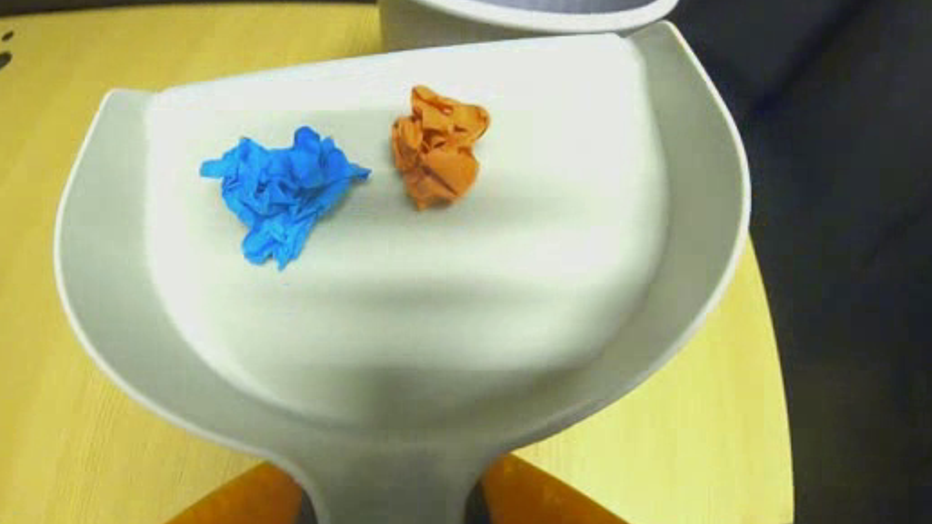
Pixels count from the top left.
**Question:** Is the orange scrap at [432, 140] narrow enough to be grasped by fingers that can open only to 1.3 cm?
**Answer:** no

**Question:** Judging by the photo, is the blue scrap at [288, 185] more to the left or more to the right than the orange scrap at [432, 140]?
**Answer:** left

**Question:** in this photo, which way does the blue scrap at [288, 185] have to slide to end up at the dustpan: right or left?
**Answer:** right

